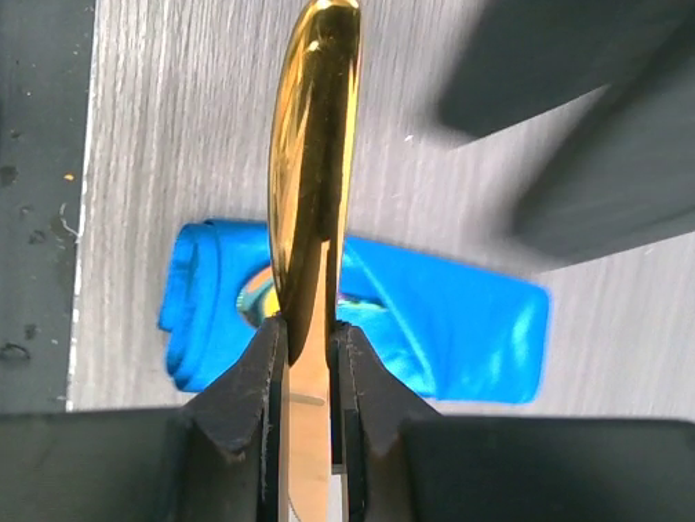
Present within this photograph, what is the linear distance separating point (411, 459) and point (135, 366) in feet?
0.872

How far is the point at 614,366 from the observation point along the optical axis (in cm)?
47.4

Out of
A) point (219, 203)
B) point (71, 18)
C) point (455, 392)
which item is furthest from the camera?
point (455, 392)

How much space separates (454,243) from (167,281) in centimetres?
18.4

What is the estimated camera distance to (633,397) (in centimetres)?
50.0

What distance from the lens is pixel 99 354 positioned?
0.264 meters

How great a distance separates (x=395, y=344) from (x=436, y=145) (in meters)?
0.125

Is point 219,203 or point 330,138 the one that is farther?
point 219,203

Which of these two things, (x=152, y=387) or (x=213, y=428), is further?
(x=152, y=387)

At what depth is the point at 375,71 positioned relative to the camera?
30.4 cm

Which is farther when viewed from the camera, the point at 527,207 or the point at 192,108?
the point at 192,108

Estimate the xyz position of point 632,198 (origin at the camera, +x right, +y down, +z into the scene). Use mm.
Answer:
(40, -9, 76)

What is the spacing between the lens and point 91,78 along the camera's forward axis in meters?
0.239

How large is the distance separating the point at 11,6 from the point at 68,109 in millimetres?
45

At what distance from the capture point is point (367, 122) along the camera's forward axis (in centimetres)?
30.8

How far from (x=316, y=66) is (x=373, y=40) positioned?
0.223 metres

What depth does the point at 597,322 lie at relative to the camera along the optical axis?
450 mm

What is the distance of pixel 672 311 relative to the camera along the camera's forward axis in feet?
1.642

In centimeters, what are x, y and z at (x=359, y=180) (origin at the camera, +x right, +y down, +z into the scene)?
(0.6, -4.6, 31.3)

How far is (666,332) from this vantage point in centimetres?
50.4

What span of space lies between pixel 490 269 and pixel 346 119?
0.965 feet

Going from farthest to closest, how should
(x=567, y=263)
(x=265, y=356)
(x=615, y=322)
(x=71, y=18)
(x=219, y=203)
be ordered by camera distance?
(x=615, y=322)
(x=219, y=203)
(x=71, y=18)
(x=265, y=356)
(x=567, y=263)

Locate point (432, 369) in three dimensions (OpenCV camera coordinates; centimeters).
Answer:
(5.3, 6.8, 34.1)
